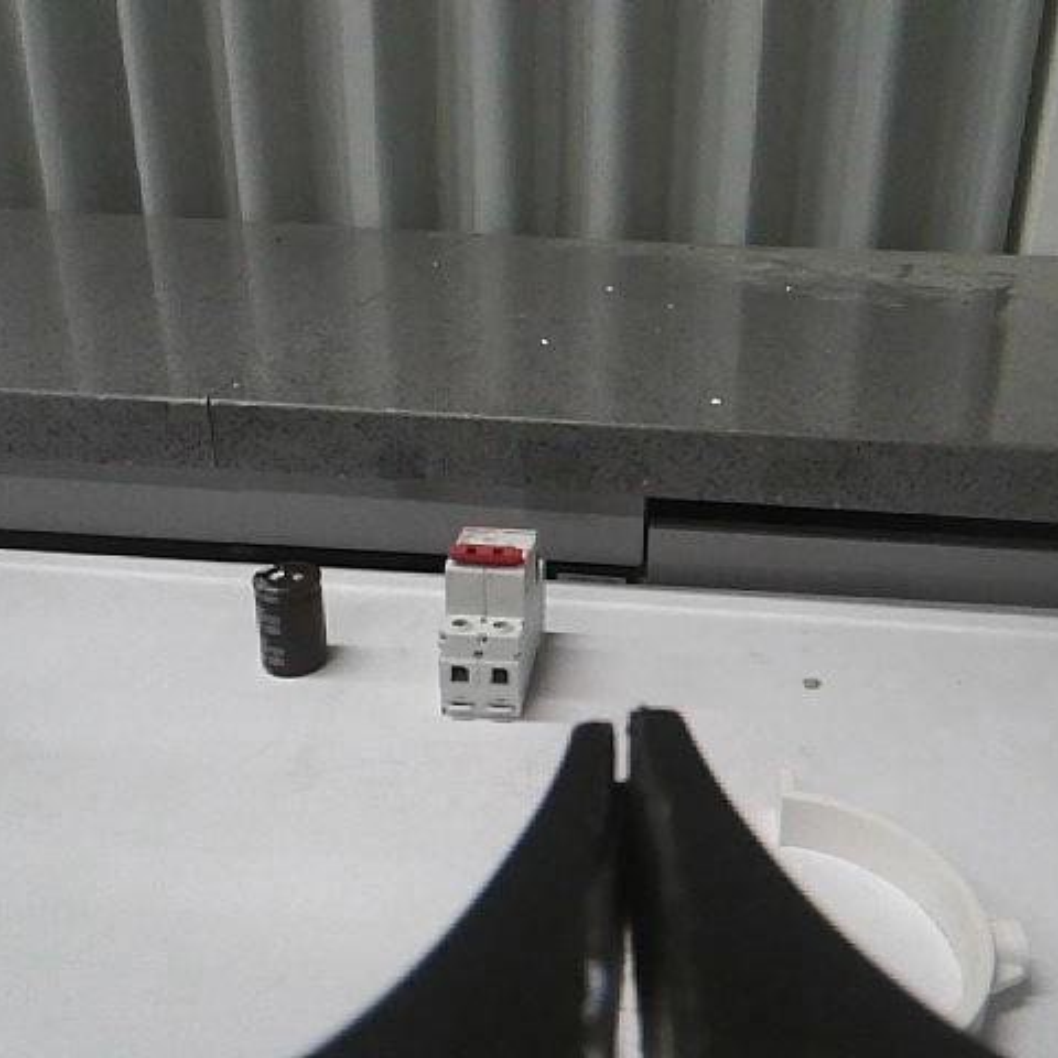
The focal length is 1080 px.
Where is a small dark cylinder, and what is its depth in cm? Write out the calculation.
Position in the image: (289, 585)
Edge pixels: (285, 565), (296, 675)
Span in the image = √((296 - 285)² + (675 - 565)²) = 111 px
Physical span ≈ 5.1 cm
Distance = focal length · physical span / span in the image = 1080 · 5.1 / 111 = 49.6 cm
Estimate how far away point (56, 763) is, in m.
0.44
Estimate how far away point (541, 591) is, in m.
0.52
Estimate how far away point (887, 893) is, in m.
0.39
